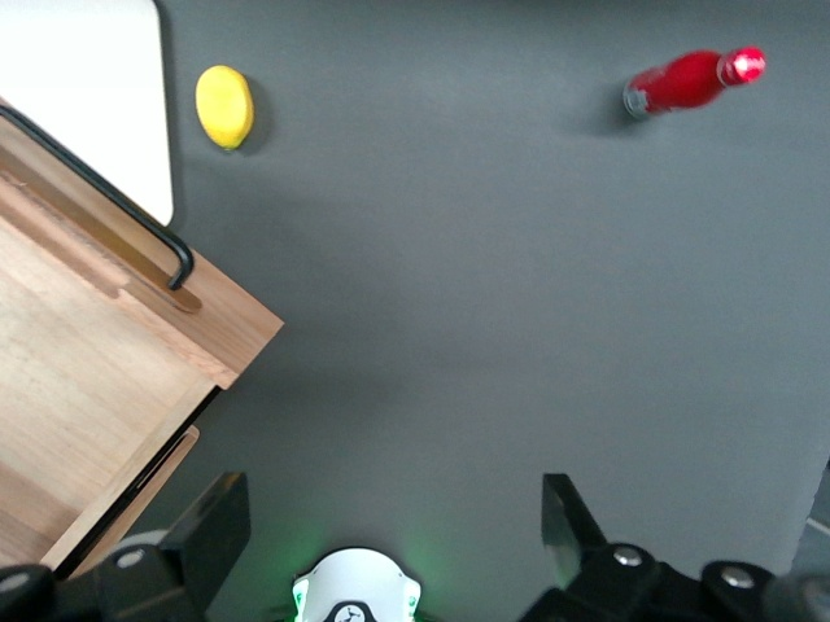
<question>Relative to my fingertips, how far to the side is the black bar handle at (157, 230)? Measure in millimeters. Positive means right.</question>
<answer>-177</answer>
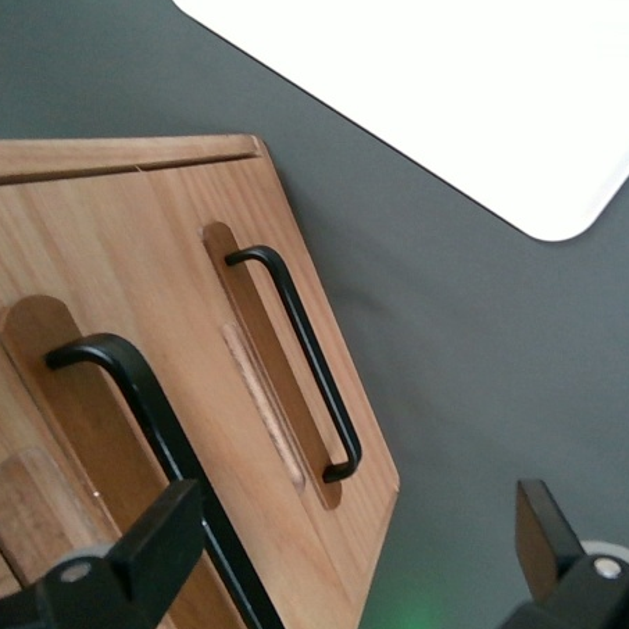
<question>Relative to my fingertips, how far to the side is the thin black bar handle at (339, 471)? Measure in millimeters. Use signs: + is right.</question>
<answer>-24</answer>
